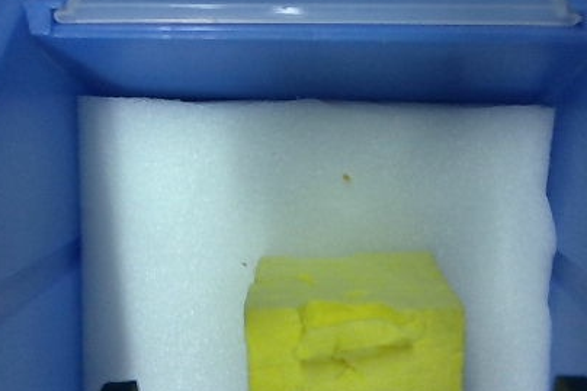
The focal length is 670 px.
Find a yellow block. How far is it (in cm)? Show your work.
Position in the image: (353, 337)
Edges: (249, 377), (462, 377)
Span in the image = 462 - 249 = 213 px
Real span ~ 5.8 cm
Depth = focal length * real span / span in the image = 670 * 5.8 / 213 = 18.2 cm
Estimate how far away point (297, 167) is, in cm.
24.1
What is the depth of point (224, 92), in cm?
23.9
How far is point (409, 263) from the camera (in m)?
0.227
